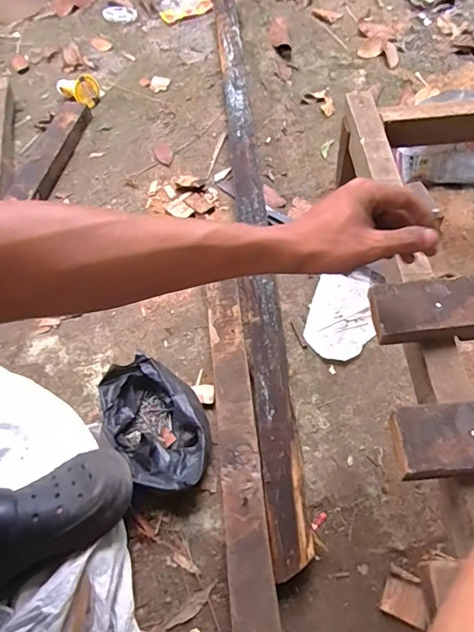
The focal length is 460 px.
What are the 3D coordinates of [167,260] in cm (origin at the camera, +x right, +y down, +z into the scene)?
(-4.8, -4.0, 33.1)

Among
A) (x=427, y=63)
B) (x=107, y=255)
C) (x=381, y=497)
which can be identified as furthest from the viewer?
(x=427, y=63)

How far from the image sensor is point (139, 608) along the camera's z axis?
2.111ft

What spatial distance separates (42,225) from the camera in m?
0.285

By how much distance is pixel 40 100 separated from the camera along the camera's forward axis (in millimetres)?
1211

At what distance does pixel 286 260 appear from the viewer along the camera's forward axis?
0.370 metres

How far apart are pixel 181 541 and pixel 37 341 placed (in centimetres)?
42.9

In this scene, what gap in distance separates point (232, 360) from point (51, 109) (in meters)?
0.865

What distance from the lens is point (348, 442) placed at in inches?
28.42

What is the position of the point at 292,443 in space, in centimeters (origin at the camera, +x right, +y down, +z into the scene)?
(8.4, 18.8, 68.4)

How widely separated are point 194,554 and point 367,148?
24.53 inches

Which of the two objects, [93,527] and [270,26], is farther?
[270,26]

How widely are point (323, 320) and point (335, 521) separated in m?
0.326

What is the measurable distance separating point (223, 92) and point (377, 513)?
99.1 cm

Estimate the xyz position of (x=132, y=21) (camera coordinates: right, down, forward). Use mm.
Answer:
(-310, -883, 1386)

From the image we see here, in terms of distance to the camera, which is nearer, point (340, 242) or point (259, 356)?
point (340, 242)

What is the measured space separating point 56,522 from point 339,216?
0.494 m

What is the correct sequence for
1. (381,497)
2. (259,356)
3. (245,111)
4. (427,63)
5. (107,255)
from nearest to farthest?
1. (107,255)
2. (381,497)
3. (259,356)
4. (245,111)
5. (427,63)

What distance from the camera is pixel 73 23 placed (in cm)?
135.3

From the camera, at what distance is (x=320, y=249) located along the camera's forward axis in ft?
1.218

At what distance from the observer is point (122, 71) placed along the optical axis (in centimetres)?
126.9

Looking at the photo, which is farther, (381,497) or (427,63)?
(427,63)

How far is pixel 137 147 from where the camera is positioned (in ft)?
3.629
